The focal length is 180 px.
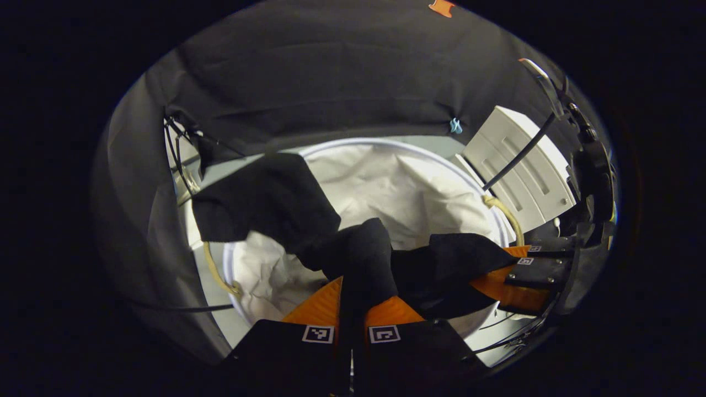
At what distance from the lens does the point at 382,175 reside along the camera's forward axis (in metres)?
0.323

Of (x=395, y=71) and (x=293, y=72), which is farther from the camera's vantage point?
(x=395, y=71)

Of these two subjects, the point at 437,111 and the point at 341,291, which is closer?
the point at 341,291

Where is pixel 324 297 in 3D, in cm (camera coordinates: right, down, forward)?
(-2.0, 7.9, 10.9)

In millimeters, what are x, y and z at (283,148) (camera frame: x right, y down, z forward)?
(-350, -299, 808)

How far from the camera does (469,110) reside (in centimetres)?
80.3

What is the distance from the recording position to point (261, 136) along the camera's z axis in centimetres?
70.2

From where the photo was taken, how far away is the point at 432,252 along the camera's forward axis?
0.534 ft

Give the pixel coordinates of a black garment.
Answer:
(265, 201)

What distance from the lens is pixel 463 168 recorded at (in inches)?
18.82

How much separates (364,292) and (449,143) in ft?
4.117

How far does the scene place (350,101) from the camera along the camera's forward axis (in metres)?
0.679

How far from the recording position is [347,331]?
0.236 feet

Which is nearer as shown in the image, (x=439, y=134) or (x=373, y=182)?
(x=373, y=182)

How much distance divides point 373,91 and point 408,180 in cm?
61.8

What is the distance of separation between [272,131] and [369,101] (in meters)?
0.479

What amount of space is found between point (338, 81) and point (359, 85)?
9.5cm

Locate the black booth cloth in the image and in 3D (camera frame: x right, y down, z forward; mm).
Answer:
[331, 71], at (-83, -568, 509)

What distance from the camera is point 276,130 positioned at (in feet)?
2.321

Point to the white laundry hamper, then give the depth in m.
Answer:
[386,144], 0.269 m
